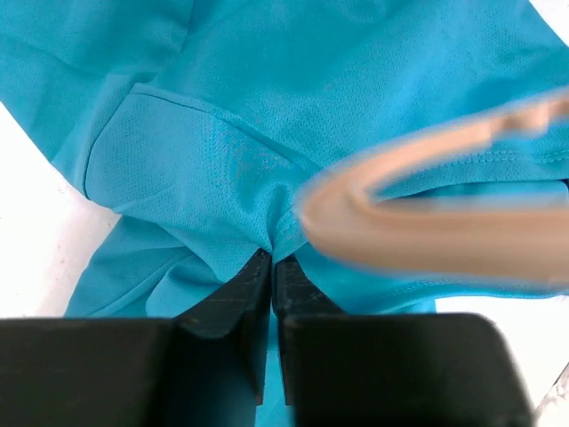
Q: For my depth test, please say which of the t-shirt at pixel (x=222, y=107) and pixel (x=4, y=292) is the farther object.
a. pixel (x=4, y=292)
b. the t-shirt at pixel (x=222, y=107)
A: a. pixel (x=4, y=292)
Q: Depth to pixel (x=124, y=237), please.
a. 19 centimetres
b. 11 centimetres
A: a. 19 centimetres
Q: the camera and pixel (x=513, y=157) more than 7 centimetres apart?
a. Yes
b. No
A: a. Yes
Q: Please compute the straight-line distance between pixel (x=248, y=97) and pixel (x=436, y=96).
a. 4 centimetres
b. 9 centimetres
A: b. 9 centimetres
